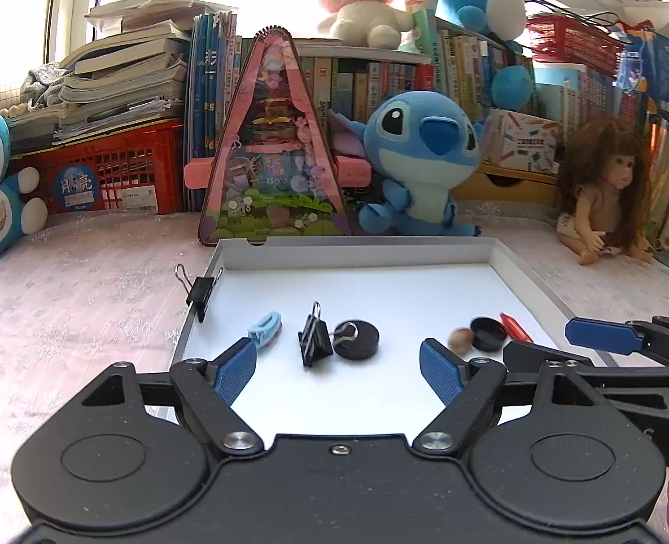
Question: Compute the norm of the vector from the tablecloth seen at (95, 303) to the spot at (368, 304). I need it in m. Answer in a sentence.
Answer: In the real scene, the tablecloth seen at (95, 303) and the spot at (368, 304) are separated by 0.259 meters, point to point.

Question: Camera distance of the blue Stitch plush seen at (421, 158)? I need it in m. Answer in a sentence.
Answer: The blue Stitch plush seen at (421, 158) is at a depth of 0.352 meters.

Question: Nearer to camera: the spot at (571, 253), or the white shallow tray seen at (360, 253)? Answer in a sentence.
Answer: Between the spot at (571, 253) and the white shallow tray seen at (360, 253), the one more in the foreground is the white shallow tray seen at (360, 253).

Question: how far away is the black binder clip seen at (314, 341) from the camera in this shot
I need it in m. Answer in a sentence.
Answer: From where the picture was taken, the black binder clip seen at (314, 341) is about 0.223 meters away.

